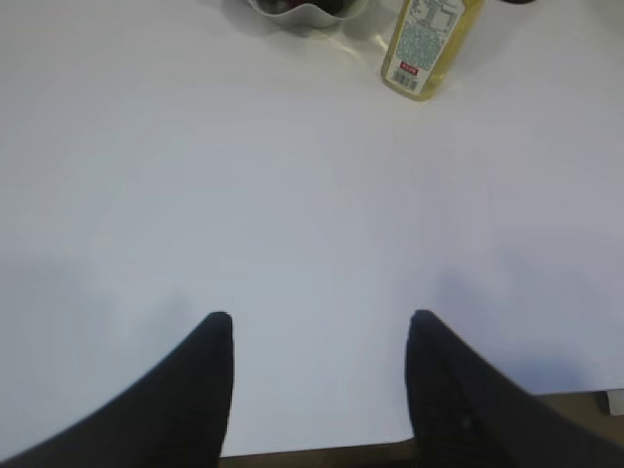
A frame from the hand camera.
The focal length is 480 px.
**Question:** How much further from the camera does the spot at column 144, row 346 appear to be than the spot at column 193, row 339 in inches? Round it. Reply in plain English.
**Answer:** The spot at column 144, row 346 sits 10 inches further back.

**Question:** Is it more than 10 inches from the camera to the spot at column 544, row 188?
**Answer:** Yes.

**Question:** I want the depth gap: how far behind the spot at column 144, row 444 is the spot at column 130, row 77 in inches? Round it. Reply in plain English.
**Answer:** Around 15 inches deeper.

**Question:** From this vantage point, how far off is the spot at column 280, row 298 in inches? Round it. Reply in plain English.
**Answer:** Maybe 15 inches.

